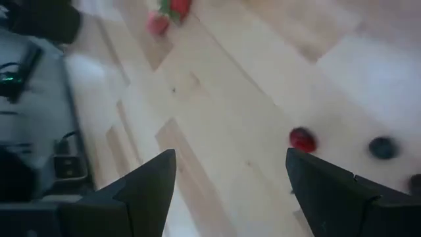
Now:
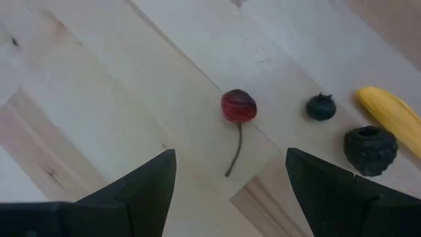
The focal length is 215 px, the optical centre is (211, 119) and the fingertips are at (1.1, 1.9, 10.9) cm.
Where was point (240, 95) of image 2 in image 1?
[301, 132]
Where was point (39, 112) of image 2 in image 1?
[179, 132]
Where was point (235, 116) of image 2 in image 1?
[298, 148]
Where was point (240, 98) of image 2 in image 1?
[301, 134]
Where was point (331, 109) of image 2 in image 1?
[389, 150]
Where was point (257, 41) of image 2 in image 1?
[327, 89]
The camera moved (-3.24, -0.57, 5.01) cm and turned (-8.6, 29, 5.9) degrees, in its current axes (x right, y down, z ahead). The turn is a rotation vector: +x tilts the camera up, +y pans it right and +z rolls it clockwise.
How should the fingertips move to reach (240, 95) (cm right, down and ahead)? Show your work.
In image 1: (301, 132)
Lens distortion: small
With the camera's turn undone = (301, 132) rotated by (8.6, -29, -5.9) degrees = (187, 96)
Disparity in x = 187 − 240 = -53 px
Pixels from centre = 187 − 211 = -24 px
Depth = (focal length × move right − pixels from centre × move ahead) ÷ disparity = (215 × (-3.24) − (-24) × 5.01) ÷ (-53) = (-696.6 − (-120.24)) ÷ (-53) = -576.36 ÷ (-53) = 10.9 cm
Right of the camera = (x − centre x) × depth ÷ focal length = (240 − 211) × 10.9 ÷ 215 = 1.5 cm
Down from the camera = (y − centre y) × depth ÷ focal length = (95 − 119) × 10.9 ÷ 215 = -1.2 cm
Offset = (right, down, depth) − fingertips = (1.5, -1.2, 10.9) − (1.1, 1.9, 10.9) = (0.4, -3.1, 0.0) cm
Between the fingers? no
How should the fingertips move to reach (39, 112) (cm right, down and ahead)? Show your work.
In image 1: (179, 132)
Lens distortion: small
With the camera's turn undone = (179, 132) rotated by (8.6, -29, -5.9) degrees = (46, 109)
Disparity in x = 46 − 39 = 7 px, too small to triangulate
Depth ≈ 14.5 cm
Right of the camera ≈ -11.8 cm
Down from the camera ≈ -0.5 cm
Offset = (right, down, depth) − fingertips = (-11.8, -0.5, 14.5) − (1.1, 1.9, 10.9) = (-12.9, -2.4, 3.6) cm
Between the fingers? no
